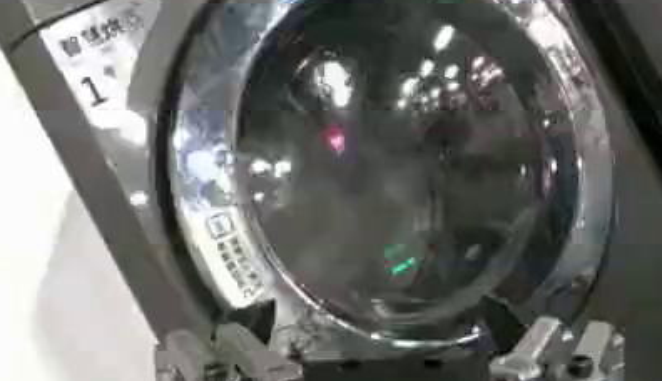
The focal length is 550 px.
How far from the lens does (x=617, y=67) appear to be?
79.7cm

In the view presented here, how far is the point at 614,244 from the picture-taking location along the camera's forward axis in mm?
732

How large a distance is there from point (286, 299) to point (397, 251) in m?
0.164

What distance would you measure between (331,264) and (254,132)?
177 millimetres

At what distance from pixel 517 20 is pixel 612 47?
9.57 inches

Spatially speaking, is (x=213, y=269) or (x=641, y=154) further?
(x=641, y=154)

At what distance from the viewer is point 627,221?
2.449 ft

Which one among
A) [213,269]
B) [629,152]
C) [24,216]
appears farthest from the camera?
[24,216]

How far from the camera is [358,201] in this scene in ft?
2.195

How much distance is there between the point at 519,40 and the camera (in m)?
0.661

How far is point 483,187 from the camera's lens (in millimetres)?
691

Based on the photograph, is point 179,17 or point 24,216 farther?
point 24,216

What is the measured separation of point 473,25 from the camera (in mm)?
671

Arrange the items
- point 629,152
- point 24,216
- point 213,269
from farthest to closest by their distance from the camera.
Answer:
1. point 24,216
2. point 629,152
3. point 213,269

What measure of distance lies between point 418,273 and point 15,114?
0.974 m

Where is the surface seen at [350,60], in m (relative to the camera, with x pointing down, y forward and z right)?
(-0.161, 0.681, 0.025)

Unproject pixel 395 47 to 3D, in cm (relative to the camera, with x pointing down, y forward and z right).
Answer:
(-17.8, 68.0, 8.1)

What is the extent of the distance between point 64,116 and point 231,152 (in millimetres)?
171

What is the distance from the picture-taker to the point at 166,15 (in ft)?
1.951

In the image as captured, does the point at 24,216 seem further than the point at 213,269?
Yes

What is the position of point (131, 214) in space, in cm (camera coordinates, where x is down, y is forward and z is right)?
(2.4, 56.6, -20.1)

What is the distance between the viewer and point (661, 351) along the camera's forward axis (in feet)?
2.337

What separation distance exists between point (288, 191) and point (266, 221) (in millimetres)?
46
